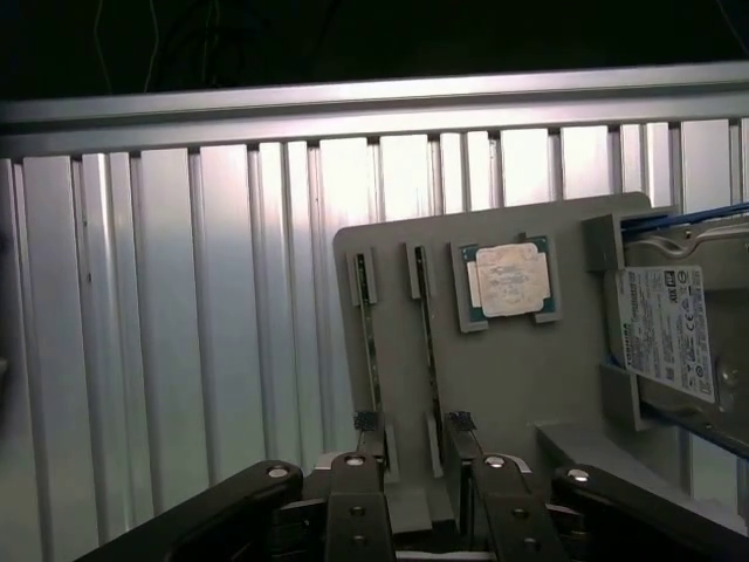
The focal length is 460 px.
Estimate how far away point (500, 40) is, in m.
1.100
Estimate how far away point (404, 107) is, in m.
0.304
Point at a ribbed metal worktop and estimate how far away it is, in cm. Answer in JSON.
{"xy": [176, 329], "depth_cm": 30.7}
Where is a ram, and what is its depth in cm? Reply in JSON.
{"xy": [430, 350], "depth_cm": 28.6}
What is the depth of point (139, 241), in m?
0.309
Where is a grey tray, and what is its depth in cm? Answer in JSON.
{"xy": [514, 386], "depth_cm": 29.9}
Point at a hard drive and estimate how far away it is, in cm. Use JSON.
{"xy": [666, 334], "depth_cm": 23.0}
